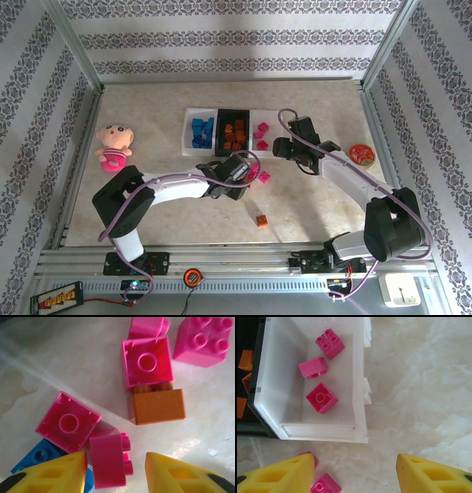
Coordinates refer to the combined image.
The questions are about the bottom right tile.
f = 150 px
The alignment correction needed for the pink-filled white tray located at (x=359, y=390) in the gripper's own frame is 4 millimetres right and 27 millimetres up.
The approach depth from the fingertips to the pink-filled white tray located at (x=359, y=390) is about 59 millimetres.
